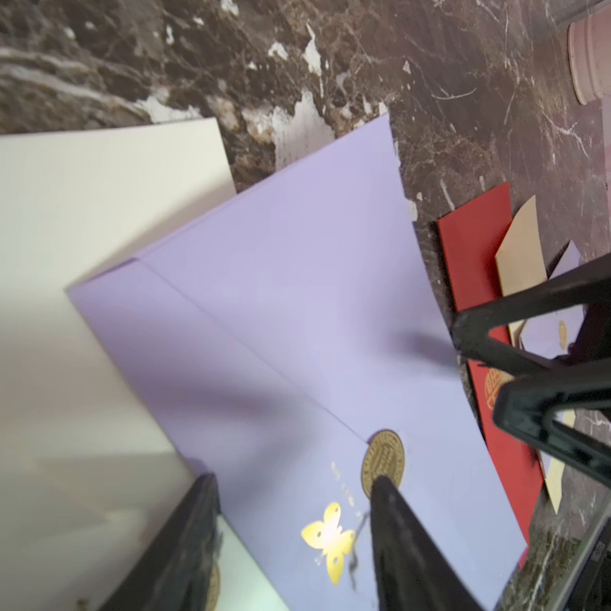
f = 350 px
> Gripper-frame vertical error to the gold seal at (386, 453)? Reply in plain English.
The gripper's vertical error to the gold seal at (386, 453), expressed in its own frame, is 1.4 inches down.
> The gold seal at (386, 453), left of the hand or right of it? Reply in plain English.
Aligning the TCP with the gold seal at (386, 453) requires a shift to the right.
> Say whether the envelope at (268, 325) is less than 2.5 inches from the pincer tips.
yes
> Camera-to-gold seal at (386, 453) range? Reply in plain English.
Seen from the camera, the gold seal at (386, 453) lies at a depth of 5.9 inches.
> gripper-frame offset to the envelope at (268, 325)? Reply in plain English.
The hand-frame displacement from the fingertips to the envelope at (268, 325) is 0.3 inches left, 1.1 inches up and 1.4 inches forward.
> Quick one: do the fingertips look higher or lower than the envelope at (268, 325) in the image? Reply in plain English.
In the image, the fingertips appear lower than the envelope at (268, 325).
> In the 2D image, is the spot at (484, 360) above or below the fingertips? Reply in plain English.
In the 2D image, the spot at (484, 360) is above the fingertips.
